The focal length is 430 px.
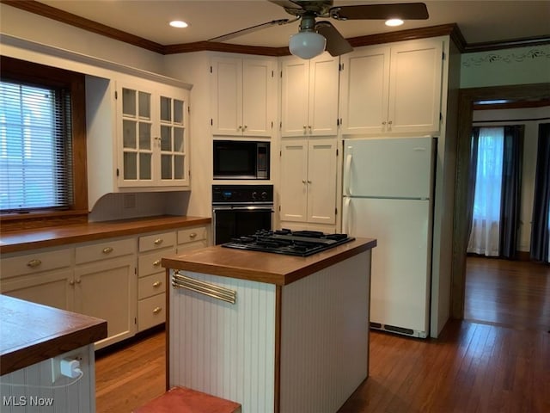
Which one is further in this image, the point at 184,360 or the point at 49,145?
the point at 49,145

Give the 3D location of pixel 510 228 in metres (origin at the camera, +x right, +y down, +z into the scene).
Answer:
(3.66, 0.34, 6.70)

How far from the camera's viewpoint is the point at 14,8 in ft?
9.52

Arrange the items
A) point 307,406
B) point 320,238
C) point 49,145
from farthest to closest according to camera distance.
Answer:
point 49,145
point 320,238
point 307,406

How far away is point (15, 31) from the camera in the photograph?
2.91 metres

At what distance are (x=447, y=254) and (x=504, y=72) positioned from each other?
65.2 inches

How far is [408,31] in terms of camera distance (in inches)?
136

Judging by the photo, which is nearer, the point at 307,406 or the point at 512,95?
the point at 307,406

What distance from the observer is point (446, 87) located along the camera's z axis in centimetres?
341

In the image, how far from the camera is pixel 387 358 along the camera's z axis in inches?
124

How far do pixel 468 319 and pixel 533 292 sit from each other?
1.46 m

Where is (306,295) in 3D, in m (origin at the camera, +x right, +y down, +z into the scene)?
(0.15, 0.42, 2.05)

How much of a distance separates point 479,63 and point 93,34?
3293 mm

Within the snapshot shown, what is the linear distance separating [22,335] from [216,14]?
272 cm

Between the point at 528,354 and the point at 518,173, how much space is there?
13.6ft

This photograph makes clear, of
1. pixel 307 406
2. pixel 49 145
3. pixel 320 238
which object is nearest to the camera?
pixel 307 406

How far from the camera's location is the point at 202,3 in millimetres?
2947

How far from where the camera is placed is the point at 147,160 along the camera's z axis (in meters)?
3.68

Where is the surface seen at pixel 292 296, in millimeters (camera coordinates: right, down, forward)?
(79, 401, 1927)

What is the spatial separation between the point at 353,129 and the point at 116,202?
85.3 inches

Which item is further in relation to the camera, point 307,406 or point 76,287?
point 76,287

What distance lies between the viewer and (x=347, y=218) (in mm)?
3689

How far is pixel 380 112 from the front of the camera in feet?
12.0
